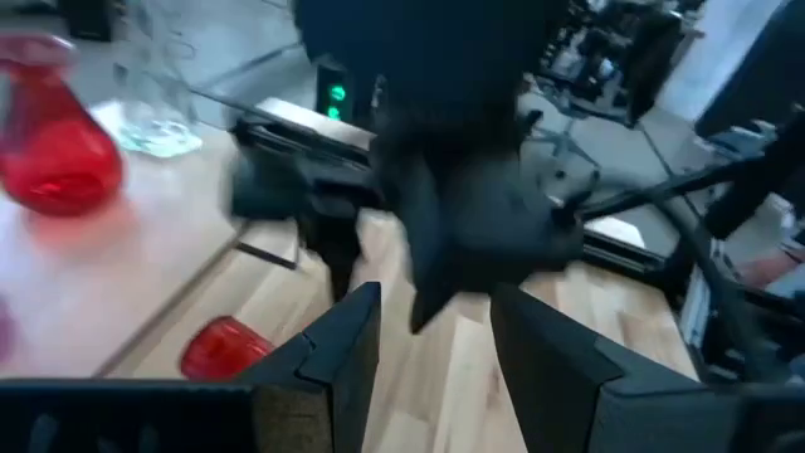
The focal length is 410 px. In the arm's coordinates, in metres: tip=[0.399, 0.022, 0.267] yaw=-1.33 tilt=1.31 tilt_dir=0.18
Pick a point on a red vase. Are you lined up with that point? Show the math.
Red vase: at (59, 157)
Where the gripper would land if it went straight down: below the picture
Gap right in the picture ~ -0.214 m
Gap up in the picture ~ 0.155 m
Picture right, in the arm's axes = (cos(yaw), sin(yaw)) = (cos(-1.33), sin(-1.33)) = (0.238, -0.971)
Picture up, in the arm's axes = (-sin(yaw), cos(yaw)) = (0.971, 0.238)
Move = gap right * picture right + gap up * picture up = -0.214 * (0.238, -0.971) + 0.155 * (0.971, 0.238) = (0.100, 0.245) m
Target = tip + move = (0.399, 0.022) + (0.100, 0.245) = (0.499, 0.267) m
Length of the move = sqrt(0.100**2 + 0.245**2) = 0.265 m
Lined up (within 0.02 m)? 0.265 >= 0.02, so no
